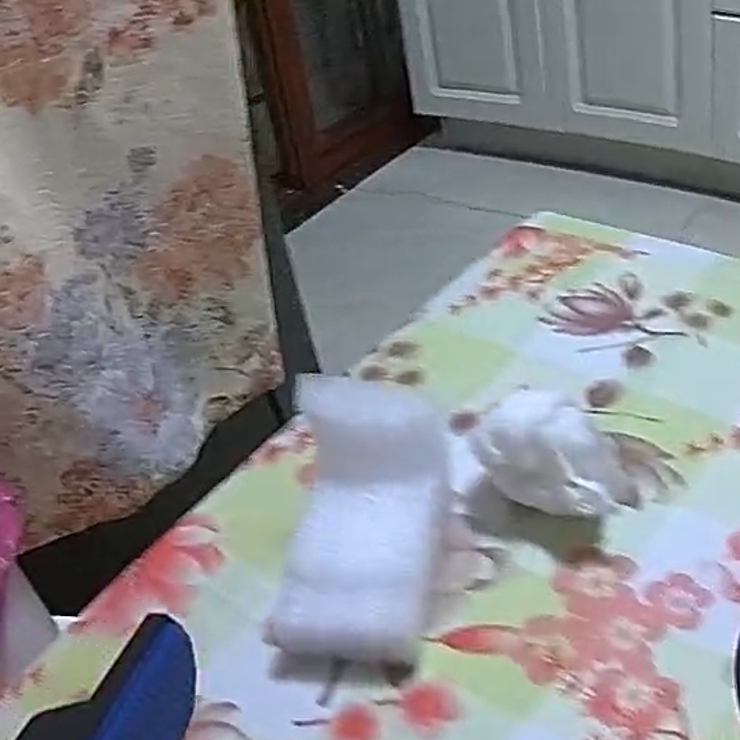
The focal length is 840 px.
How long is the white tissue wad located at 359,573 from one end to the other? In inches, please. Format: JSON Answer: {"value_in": 4.0}
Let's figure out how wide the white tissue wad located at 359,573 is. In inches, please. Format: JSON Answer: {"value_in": 2.1}
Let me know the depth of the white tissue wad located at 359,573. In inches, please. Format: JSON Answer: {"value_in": 11.5}
